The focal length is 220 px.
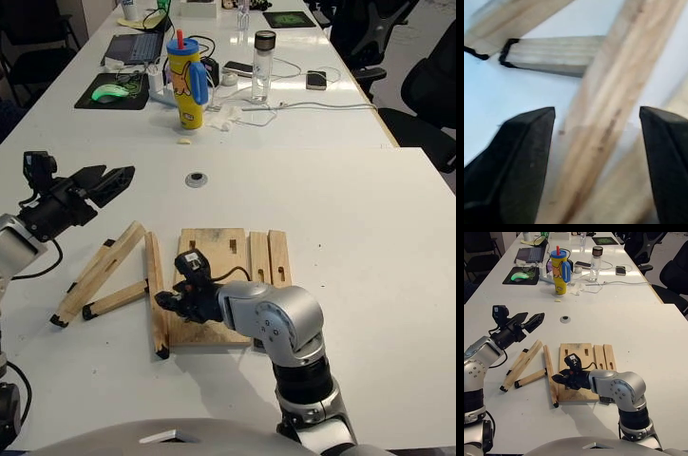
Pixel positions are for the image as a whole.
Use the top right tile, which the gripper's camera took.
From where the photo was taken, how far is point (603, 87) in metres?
0.128

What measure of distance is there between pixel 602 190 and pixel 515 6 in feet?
0.619

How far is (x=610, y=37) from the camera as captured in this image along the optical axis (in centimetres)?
14.0

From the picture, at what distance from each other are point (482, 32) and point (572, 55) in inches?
4.54

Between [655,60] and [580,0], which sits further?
[580,0]

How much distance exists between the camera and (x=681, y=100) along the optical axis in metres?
0.119

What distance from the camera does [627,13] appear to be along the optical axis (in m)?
0.139

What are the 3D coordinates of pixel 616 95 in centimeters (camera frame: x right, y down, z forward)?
(2.5, -1.0, 13.3)

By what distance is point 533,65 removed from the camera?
202mm

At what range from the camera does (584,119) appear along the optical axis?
0.411 ft

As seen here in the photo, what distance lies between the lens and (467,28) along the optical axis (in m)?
0.228

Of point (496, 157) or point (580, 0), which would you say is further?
point (580, 0)

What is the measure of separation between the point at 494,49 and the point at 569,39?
0.342 ft

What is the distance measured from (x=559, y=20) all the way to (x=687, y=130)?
18.6 cm

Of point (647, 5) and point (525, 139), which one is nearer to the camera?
point (525, 139)

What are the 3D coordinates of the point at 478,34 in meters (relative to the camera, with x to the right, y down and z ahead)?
(-0.101, -0.080, 0.231)

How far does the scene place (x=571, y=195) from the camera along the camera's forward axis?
0.121 metres

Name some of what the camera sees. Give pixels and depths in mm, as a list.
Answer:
- long leg (623,82): 134 mm
